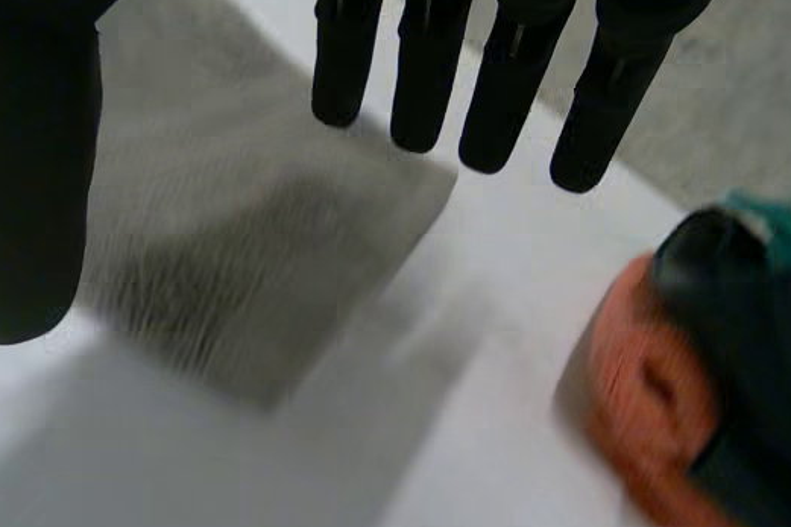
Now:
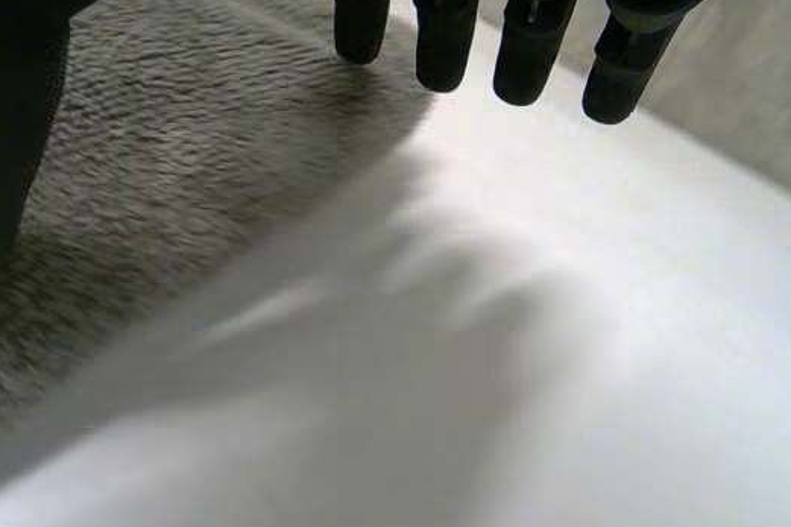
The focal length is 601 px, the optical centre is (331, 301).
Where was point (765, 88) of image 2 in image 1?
out of view
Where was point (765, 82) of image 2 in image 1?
out of view
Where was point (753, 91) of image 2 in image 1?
out of view
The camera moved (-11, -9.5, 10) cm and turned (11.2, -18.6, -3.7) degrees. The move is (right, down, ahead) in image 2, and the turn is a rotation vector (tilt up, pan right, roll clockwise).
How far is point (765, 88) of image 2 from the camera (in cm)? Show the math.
Same point in image 1: out of view, so can't triangulate
Estimated depth ≈ 48.2 cm
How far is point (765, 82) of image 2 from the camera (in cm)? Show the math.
Same point in image 1: out of view, so can't triangulate
Estimated depth ≈ 48.1 cm
